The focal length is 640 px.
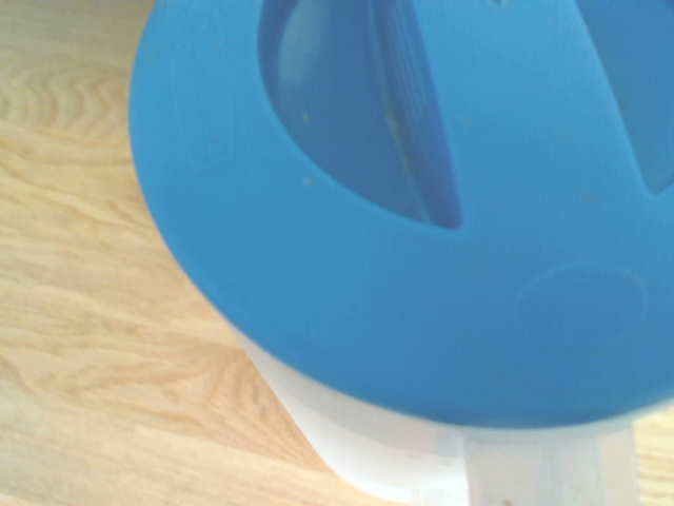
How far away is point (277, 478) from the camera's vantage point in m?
0.333

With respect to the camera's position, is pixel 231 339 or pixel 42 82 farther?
pixel 42 82

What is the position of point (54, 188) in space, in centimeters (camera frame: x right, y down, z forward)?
(-16.7, -3.5, 37.8)

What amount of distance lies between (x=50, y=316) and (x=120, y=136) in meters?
0.113

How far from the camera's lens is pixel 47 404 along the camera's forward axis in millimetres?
345

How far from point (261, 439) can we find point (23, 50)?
0.921 feet

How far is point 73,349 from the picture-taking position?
0.353m

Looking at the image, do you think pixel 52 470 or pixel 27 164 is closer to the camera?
pixel 52 470

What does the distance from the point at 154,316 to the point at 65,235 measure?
7.2 centimetres

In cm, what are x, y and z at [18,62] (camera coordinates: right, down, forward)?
(-19.9, -11.5, 40.0)

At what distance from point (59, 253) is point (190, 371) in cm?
10.3

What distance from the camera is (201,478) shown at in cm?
33.3

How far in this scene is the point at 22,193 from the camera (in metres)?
0.377

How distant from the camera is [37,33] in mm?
405

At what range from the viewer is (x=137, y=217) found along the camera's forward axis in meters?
0.372

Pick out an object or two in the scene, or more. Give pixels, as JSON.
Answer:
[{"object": "blue lid", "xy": [348, 264]}]

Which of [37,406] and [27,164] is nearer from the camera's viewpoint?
[37,406]

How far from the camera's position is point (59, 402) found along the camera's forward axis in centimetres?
34.5
